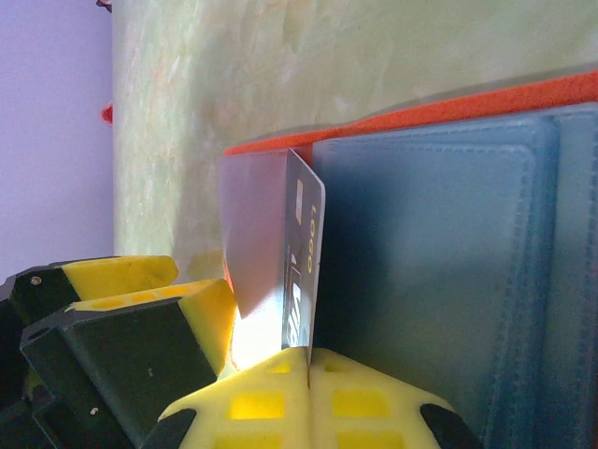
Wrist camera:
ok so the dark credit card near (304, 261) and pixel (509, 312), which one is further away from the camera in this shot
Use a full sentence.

Depth comparison of the dark credit card near (304, 261) and pixel (509, 312): the farther is the dark credit card near (304, 261).

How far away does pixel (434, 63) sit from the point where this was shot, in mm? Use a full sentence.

Pixel (434, 63) has a depth from the camera of 83 millimetres.

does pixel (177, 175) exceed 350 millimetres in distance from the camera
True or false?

False

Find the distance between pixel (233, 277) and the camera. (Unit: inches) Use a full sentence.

In this image, the depth of pixel (233, 277) is roughly 7.0 inches.

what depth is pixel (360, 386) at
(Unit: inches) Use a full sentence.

Relative to the camera, pixel (360, 386) sits at a depth of 2.8 inches.

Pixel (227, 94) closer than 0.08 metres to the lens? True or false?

False

